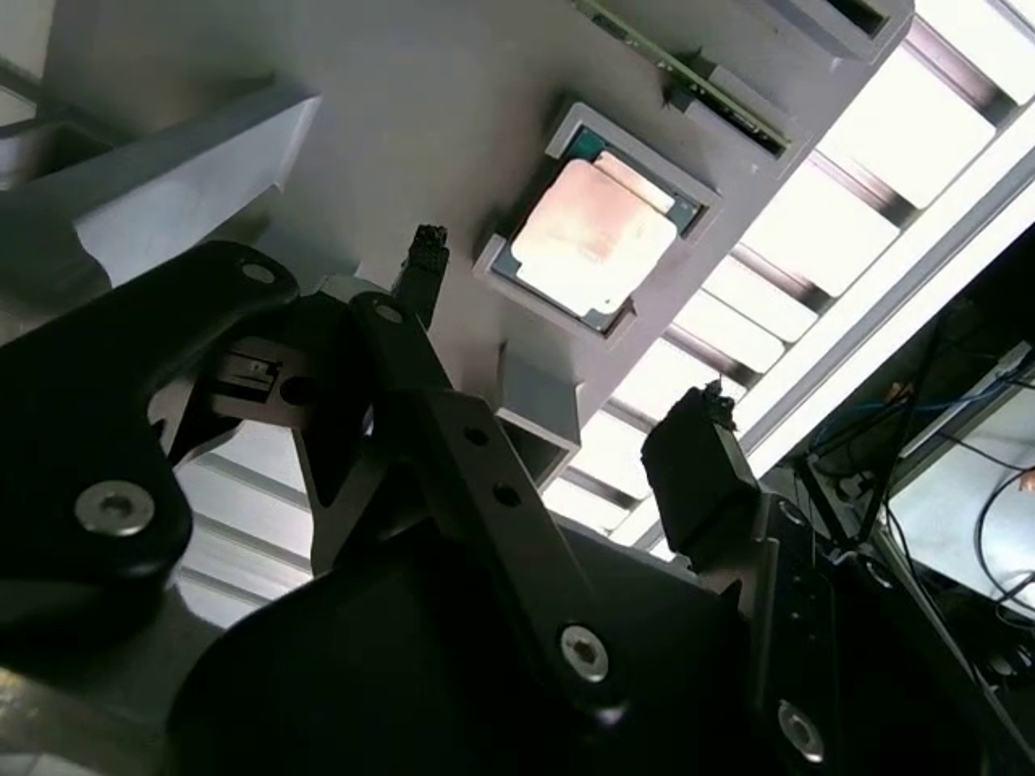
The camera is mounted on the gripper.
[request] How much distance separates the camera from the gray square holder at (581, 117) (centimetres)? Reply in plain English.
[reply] The z-distance from the camera to the gray square holder at (581, 117) is 19.0 cm.
